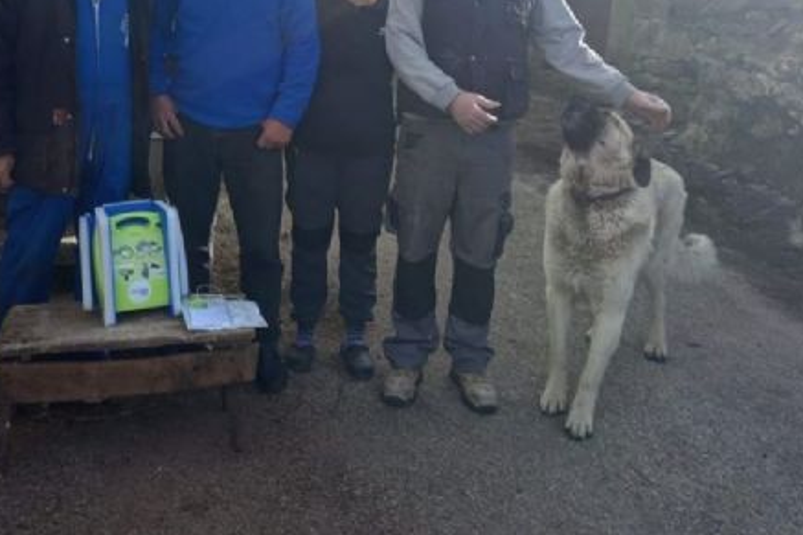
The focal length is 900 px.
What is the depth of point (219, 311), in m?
3.213
